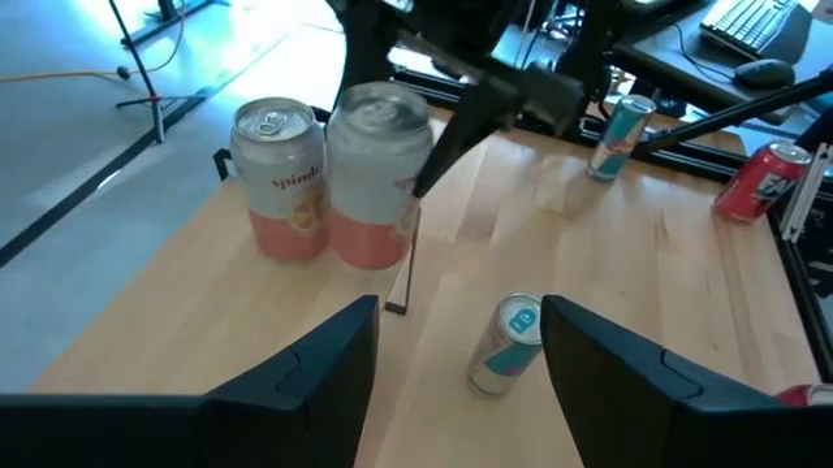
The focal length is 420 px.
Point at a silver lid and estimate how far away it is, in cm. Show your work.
Pixel: (273, 118)
Endpoints: (236, 119), (314, 119)
Apparent span = 314 − 236 = 78 px
Actual span ≈ 5.1 cm
Distance = focal length × actual span ÷ apparent span = 420 × 5.1 ÷ 78 = 27.5 cm
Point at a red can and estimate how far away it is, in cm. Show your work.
Pixel: (771, 173)
Endpoints: (745, 165), (778, 198)
Apparent span = √((778 − 745)² + (198 − 165)²) = 47 px
Actual span ≈ 6.5 cm
Distance = focal length × actual span ÷ apparent span = 420 × 6.5 ÷ 47 = 58.1 cm
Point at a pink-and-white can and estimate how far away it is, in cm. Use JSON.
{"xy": [380, 141], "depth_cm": 24.0}
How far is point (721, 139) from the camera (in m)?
0.807
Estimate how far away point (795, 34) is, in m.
0.989
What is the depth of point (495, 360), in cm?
38.7
